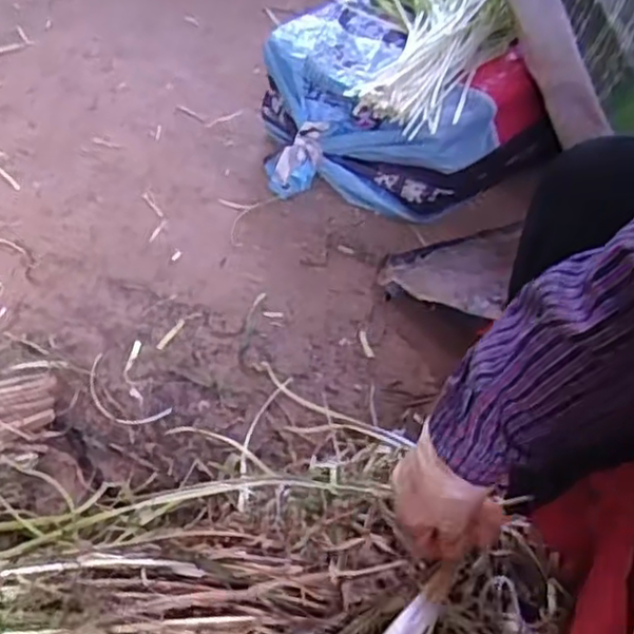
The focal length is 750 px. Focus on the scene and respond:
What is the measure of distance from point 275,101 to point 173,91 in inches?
8.76

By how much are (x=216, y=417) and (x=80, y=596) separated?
0.294 metres

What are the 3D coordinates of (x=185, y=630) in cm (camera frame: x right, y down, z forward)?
(-10.0, 23.7, 57.0)

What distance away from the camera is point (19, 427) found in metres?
0.769

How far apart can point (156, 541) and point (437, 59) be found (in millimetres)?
775

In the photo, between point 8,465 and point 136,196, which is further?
point 136,196

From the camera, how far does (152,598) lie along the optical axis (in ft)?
1.929

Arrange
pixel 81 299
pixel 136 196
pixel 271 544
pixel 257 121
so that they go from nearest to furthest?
pixel 271 544 → pixel 81 299 → pixel 136 196 → pixel 257 121

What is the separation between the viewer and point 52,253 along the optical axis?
1.012 m

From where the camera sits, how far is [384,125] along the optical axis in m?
1.018

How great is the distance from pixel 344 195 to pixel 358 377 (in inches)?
13.67

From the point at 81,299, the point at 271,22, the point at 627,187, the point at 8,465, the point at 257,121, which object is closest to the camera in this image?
the point at 627,187

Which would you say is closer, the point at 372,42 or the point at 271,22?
the point at 372,42

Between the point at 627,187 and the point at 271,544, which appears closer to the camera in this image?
the point at 627,187

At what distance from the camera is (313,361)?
0.915 m

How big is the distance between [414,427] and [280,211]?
1.405 ft

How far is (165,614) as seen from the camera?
0.571 m

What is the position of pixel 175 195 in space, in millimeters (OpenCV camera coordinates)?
(-210, -180, 1105)

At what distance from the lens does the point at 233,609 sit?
58.9cm

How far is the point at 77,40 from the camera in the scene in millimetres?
1422

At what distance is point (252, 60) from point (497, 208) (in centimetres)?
57.8

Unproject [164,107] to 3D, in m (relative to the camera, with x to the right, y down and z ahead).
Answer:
(-0.259, -0.354, 1.256)

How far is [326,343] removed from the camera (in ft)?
3.081
